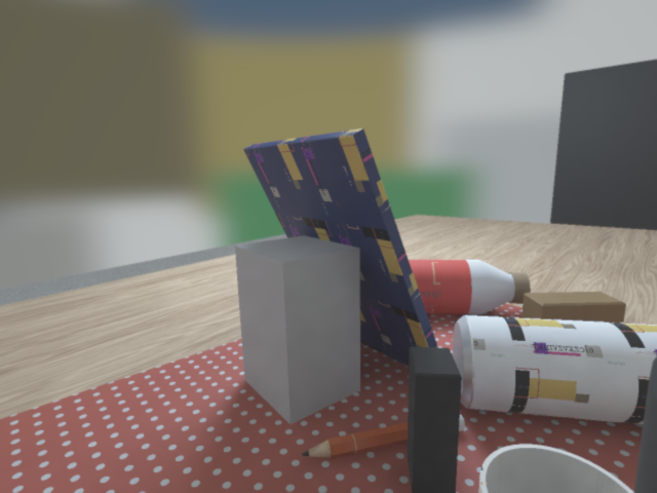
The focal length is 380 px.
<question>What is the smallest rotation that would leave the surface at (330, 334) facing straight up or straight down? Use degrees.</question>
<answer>Around 90°</answer>
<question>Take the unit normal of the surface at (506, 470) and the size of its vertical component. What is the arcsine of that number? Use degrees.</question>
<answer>Around 1°</answer>
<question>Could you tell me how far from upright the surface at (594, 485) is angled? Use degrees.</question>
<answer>Around 0°</answer>
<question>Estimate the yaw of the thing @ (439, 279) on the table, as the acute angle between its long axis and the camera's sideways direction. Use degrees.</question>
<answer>Around 8°</answer>
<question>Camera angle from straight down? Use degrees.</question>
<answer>Around 78°</answer>
